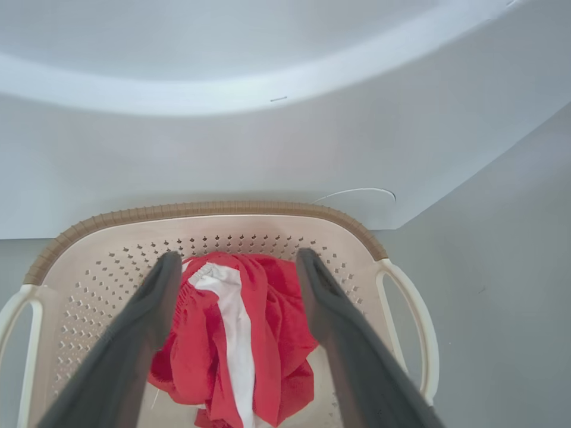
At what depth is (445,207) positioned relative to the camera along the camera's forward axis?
0.53 metres

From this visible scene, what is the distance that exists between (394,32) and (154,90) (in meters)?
0.15

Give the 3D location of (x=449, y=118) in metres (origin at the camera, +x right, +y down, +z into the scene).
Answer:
(0.124, -0.072, 0.236)

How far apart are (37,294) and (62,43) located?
0.565 feet

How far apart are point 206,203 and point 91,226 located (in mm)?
98

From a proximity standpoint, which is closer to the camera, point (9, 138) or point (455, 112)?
point (9, 138)

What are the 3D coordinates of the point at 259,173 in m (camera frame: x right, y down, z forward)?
(-0.023, -0.035, 0.258)

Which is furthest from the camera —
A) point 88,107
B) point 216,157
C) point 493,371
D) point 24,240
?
point 493,371

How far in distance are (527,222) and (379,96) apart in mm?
527

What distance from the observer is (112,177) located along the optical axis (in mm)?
228

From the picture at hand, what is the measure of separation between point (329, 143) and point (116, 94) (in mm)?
156

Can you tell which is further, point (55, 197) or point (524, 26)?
point (55, 197)

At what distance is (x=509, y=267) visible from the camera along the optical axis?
50.2 centimetres

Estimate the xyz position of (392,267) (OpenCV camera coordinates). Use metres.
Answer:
(0.092, 0.047, 0.259)

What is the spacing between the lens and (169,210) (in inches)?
9.69

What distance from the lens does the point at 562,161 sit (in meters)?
0.67

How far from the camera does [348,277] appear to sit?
0.984 feet

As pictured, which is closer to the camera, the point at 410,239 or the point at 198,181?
the point at 198,181

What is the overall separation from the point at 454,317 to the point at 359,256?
9.79 inches

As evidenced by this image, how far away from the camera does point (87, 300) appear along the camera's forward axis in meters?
0.24

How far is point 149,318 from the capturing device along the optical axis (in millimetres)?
72

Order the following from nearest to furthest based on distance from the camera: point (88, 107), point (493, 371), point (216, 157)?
1. point (88, 107)
2. point (216, 157)
3. point (493, 371)

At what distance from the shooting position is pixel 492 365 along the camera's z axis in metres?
0.41
